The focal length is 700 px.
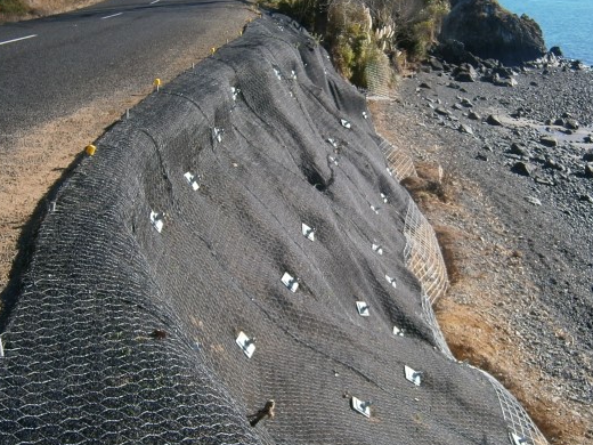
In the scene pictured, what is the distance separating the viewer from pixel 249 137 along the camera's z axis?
27.2ft

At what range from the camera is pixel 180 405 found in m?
2.98

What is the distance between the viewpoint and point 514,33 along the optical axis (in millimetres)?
39201

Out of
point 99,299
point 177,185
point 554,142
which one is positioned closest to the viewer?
point 99,299

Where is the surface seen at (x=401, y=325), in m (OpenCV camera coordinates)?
(1.09, 1.06, 7.14)

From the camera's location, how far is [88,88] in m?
10.5

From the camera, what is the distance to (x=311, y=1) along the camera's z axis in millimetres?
20187

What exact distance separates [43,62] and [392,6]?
17320 millimetres

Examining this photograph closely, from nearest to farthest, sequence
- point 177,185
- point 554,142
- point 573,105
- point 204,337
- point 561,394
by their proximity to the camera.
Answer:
point 204,337 < point 177,185 < point 561,394 < point 554,142 < point 573,105

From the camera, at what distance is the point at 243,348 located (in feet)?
15.6

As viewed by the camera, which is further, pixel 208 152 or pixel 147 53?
pixel 147 53

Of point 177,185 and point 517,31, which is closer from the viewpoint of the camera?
point 177,185

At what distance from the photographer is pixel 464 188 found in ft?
50.0

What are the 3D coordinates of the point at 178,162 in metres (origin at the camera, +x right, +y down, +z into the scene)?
(-1.04, -0.53, 6.30)

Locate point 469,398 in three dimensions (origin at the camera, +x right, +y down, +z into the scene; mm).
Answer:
(1535, 1565, 6091)

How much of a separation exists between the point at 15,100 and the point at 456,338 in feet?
21.4

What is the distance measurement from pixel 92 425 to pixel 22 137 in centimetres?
560

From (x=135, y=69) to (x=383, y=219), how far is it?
523 cm

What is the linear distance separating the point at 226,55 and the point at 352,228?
12.1 ft

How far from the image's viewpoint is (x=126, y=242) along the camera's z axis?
14.2ft

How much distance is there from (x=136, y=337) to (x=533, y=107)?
2725 centimetres

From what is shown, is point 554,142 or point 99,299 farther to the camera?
point 554,142

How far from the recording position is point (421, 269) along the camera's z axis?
9836 mm
